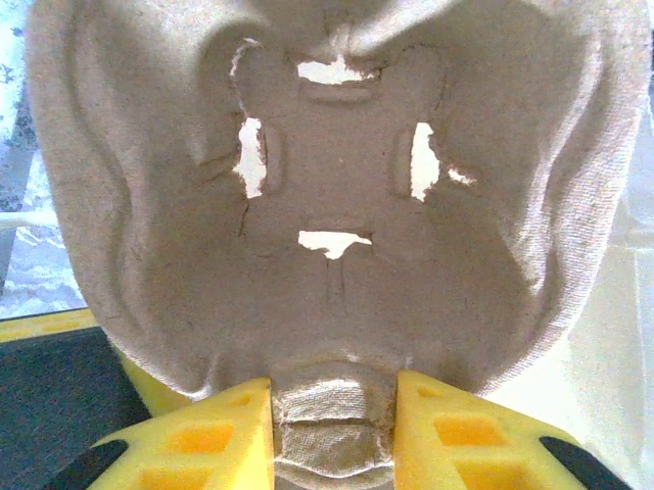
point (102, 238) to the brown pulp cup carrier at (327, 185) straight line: 5.6 cm
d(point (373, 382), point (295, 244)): 4.5 cm
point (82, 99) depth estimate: 7.0 cm
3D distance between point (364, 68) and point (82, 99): 6.2 cm
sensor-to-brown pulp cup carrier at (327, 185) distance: 10.9 cm
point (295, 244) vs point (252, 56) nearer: point (252, 56)
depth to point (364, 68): 9.7 cm
